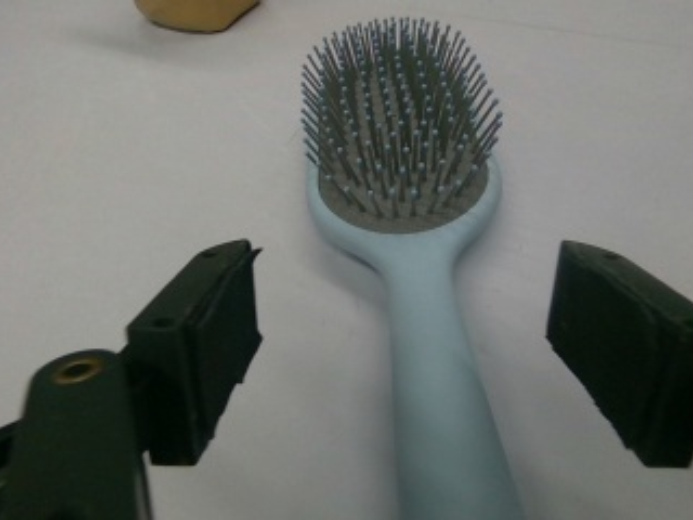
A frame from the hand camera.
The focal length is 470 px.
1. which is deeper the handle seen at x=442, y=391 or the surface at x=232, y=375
the handle seen at x=442, y=391
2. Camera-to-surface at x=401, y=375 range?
Maybe 12.8 cm.
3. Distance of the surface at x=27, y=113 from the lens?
Roughly 26.6 cm from the viewpoint.
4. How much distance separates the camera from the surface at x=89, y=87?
The camera is 27.5 cm from the surface at x=89, y=87.
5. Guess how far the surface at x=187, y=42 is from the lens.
It's roughly 29.3 cm from the lens.
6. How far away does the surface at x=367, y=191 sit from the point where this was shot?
Close to 16.0 cm.
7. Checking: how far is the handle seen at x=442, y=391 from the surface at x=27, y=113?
It comes to 27.4 cm.
